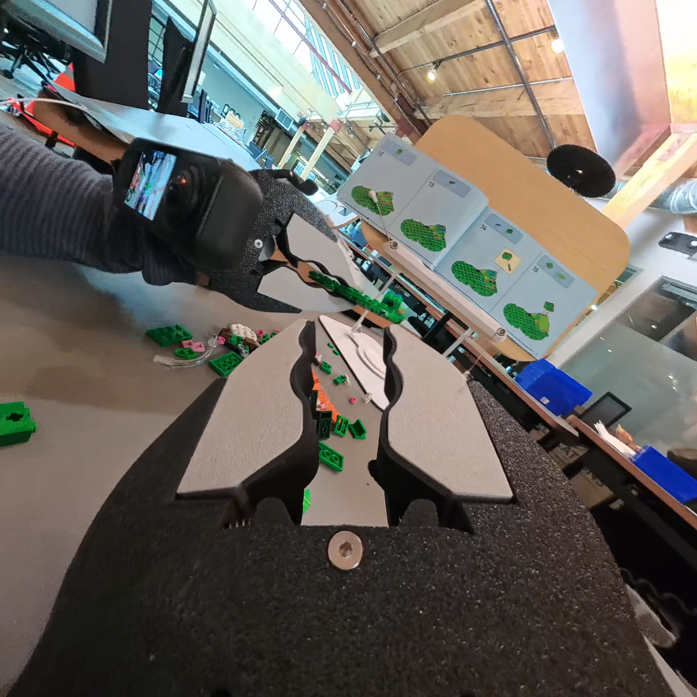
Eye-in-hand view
How far is the surface at (112, 239) from where the picture was taken?
about 20.6 cm
How far is the surface at (294, 507) from where the picture was taken?
about 17.9 cm
How far is the surface at (505, 7) from where the picture was taken?
about 295.7 cm
How far is the surface at (219, 192) from where the picture was taken?
about 11.7 cm
How far is the surface at (148, 399) from where the picture was taken?
about 17.6 cm
How far is the surface at (260, 32) from where the picture was taken?
about 496.0 cm
